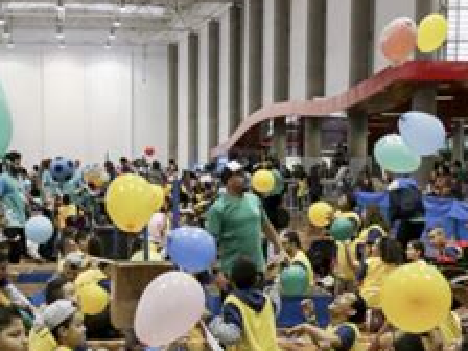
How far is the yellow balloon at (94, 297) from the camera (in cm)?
751.2
